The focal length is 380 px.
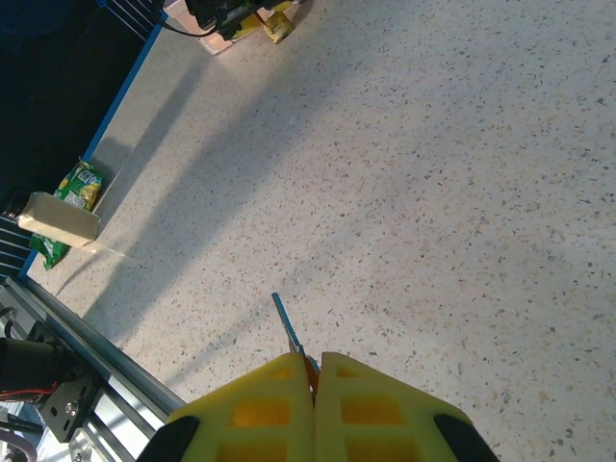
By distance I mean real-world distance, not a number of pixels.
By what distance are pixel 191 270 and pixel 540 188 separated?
310mm

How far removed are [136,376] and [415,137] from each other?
0.341 metres

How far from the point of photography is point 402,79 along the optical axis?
325 mm

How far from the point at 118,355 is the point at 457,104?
0.404 m

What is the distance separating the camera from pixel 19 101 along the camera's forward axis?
64.0 cm

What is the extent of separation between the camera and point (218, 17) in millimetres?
377

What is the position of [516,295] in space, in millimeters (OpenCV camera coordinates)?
(118, 35, 213)

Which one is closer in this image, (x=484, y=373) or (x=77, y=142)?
(x=484, y=373)

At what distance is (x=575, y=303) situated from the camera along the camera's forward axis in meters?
0.196

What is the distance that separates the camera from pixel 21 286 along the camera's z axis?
0.623 metres

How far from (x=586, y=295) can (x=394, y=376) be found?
11.5 cm

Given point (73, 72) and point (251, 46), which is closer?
point (251, 46)

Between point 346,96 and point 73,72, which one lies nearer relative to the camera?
point 346,96

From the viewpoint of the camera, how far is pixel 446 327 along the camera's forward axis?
22.7 centimetres

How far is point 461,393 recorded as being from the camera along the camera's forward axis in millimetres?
209

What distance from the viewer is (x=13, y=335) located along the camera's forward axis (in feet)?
1.811

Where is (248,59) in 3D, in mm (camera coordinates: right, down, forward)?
(-79, -228, 486)
